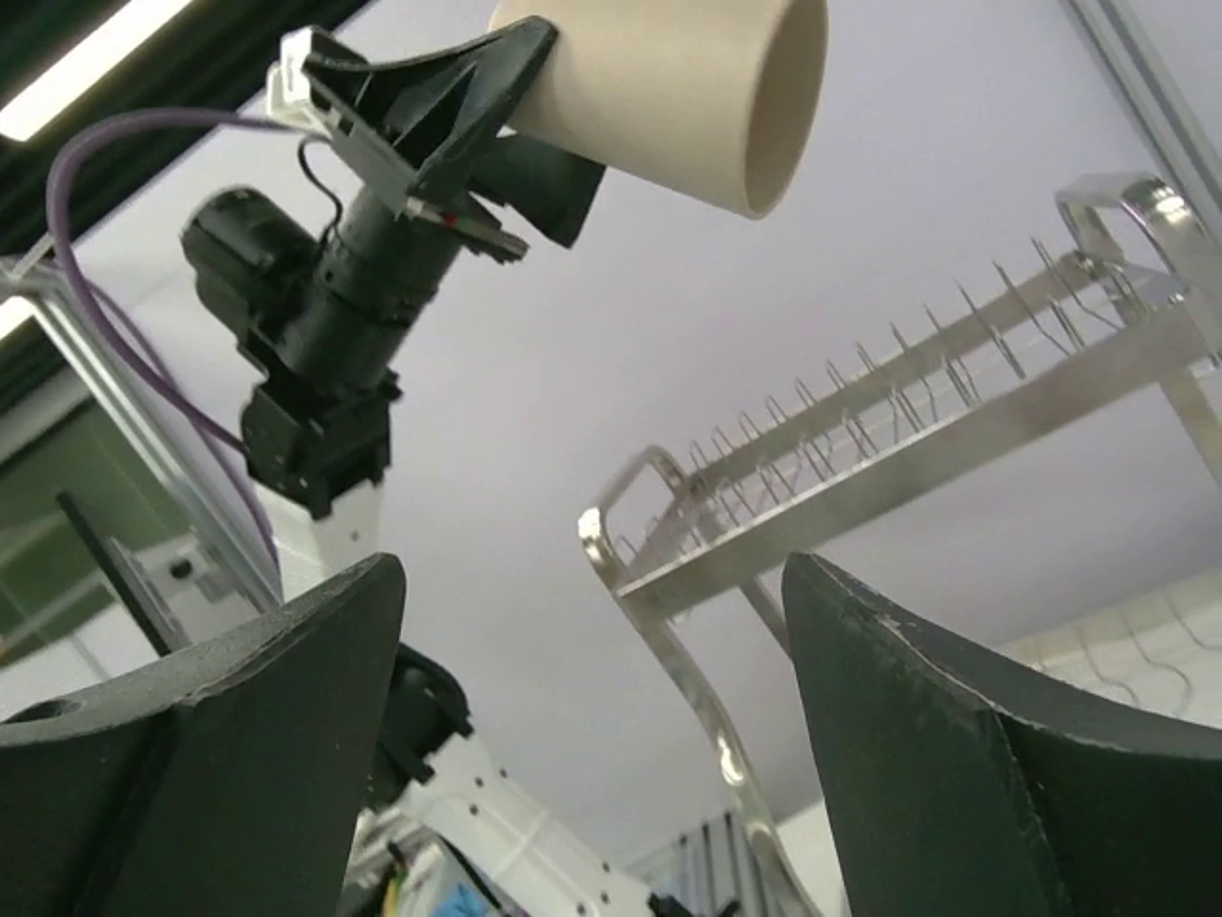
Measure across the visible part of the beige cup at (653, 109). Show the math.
Physical size: about 13.2 cm
Edge pixels: (518, 109), (814, 109)
Size in pixels = 814 - 518 = 296 px
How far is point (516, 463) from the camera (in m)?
0.807
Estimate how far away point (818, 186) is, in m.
0.738
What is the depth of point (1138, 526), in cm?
76.6
